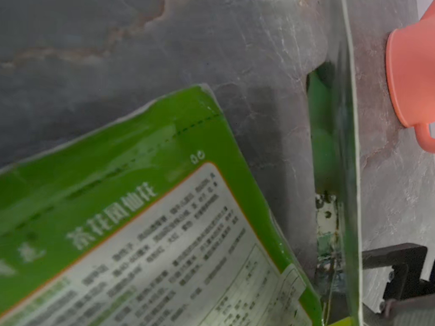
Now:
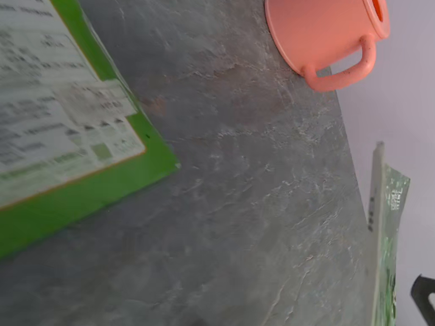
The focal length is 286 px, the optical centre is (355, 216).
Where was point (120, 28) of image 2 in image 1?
[292, 200]
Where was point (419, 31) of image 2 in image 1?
out of view
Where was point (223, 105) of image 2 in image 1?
[361, 222]
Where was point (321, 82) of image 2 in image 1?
out of view
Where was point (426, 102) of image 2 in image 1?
out of view
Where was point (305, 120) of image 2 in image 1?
[410, 180]
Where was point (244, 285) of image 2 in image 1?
out of view
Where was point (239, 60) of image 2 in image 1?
[370, 152]
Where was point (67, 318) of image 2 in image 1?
out of view
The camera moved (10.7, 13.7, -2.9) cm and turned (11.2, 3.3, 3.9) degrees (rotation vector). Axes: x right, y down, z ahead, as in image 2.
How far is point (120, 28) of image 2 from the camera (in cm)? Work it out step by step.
Match in image 1: (292, 200)
Lens distortion: small, but non-square pixels can throw off triangulation
Depth: about 18.1 cm
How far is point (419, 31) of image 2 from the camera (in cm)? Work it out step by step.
Match in image 1: out of view, so can't triangulate
Depth: about 45.9 cm
